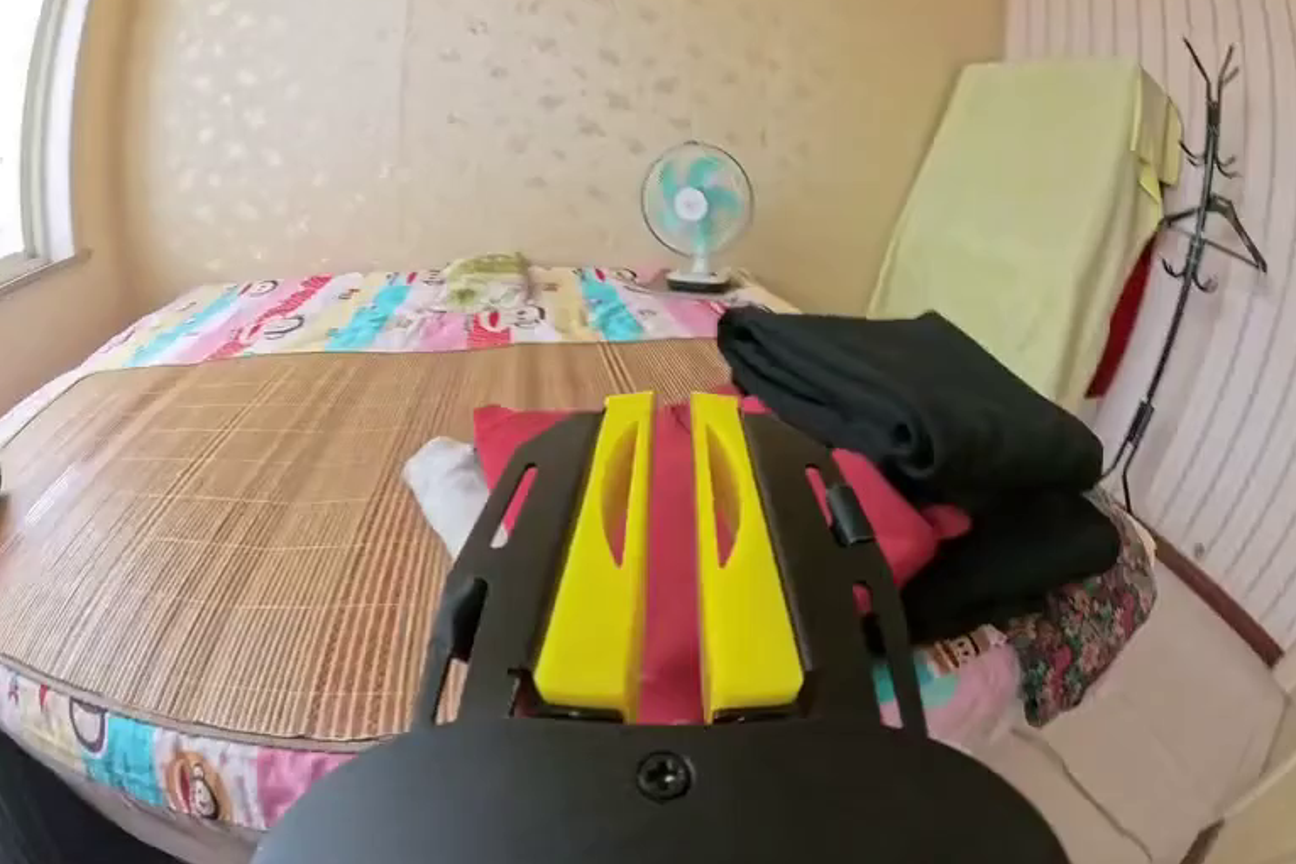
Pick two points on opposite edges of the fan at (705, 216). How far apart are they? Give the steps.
Real span ~ 30.6 cm
Endpoints: (643, 216), (750, 216)
Span in pixels = 750 - 643 = 107 px
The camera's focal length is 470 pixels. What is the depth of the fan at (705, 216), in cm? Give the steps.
Distance from the camera = focal length * real span / span in pixels = 470 * 30.6 / 107 = 134.4 cm
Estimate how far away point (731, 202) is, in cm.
123.4
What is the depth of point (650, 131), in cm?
137.1
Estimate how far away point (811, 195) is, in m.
1.576
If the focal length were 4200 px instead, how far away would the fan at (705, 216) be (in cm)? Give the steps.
Distance from the camera = focal length * real span / span in pixels = 4200 * 30.6 / 107 = 1201.1 cm
